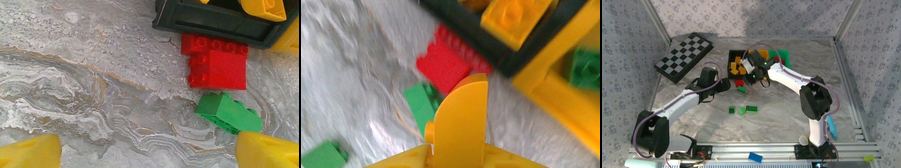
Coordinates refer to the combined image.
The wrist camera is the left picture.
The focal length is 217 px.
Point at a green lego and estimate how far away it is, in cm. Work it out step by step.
Location: (228, 113)
Endpoints: (201, 97), (259, 131)
Size in pixels = √((259 − 201)² + (131 − 97)²) = 67 px
True size ≈ 5.7 cm
Depth = focal length × true size ÷ size in pixels = 217 × 5.7 ÷ 67 = 18.5 cm
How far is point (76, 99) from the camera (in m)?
0.172
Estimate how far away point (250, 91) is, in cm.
23.0
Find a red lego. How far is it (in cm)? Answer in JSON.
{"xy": [215, 62], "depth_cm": 18.3}
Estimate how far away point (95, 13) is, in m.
0.187
